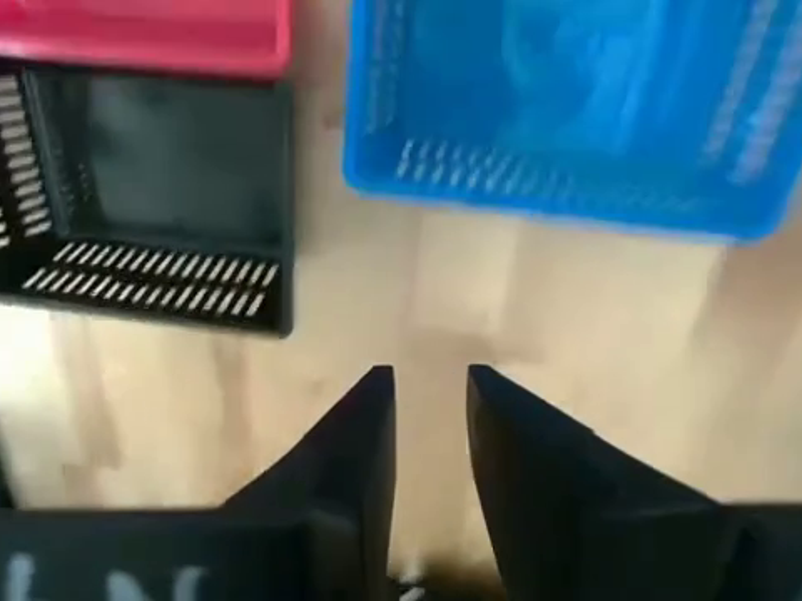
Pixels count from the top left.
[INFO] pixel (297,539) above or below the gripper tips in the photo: Below.
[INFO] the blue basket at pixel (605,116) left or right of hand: Right.
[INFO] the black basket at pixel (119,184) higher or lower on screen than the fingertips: Higher.
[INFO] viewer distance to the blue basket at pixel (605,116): 22 centimeters.
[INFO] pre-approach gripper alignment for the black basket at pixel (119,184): Left by 15 centimeters, then up by 2 centimeters.
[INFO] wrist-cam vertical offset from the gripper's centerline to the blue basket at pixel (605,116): Up by 5 centimeters.
